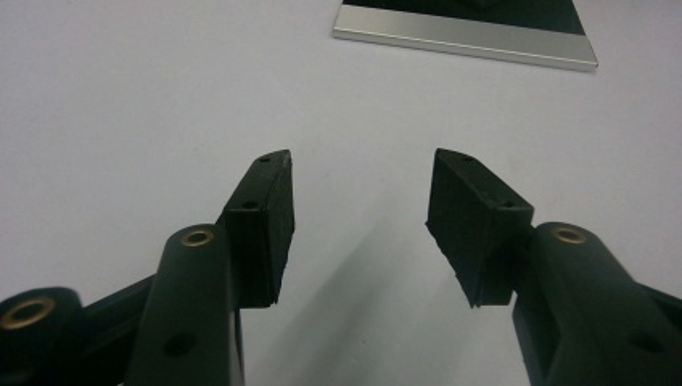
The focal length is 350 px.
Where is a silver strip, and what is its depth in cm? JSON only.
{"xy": [547, 49], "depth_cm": 21.8}
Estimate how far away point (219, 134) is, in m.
0.171
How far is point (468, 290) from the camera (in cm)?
8.6
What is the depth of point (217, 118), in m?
0.177
